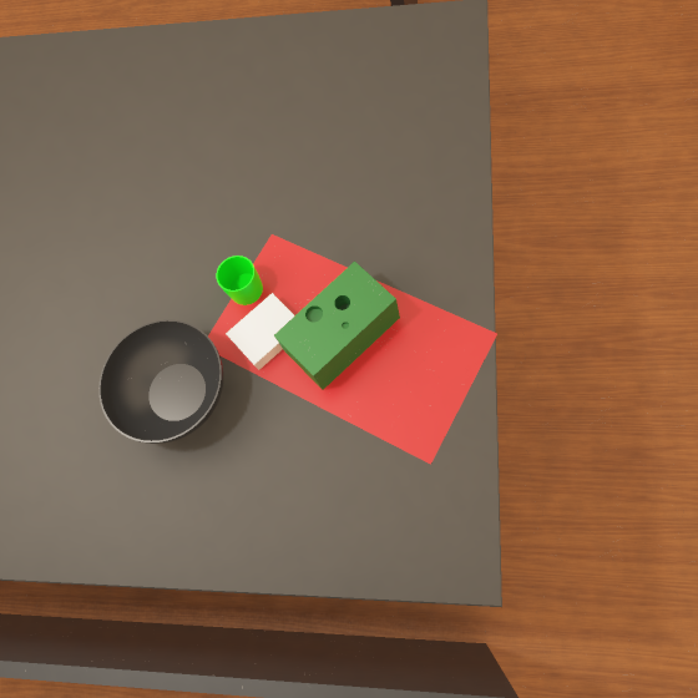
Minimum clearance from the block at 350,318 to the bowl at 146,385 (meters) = 0.090
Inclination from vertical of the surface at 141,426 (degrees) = 41
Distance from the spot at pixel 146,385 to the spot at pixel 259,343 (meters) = 0.207
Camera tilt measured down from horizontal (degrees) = 69
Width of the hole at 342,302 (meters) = 0.025
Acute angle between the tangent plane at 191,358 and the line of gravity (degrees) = 52
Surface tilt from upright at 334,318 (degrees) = 90
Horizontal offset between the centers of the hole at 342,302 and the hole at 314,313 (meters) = 0.048
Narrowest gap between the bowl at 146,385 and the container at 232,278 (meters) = 0.080
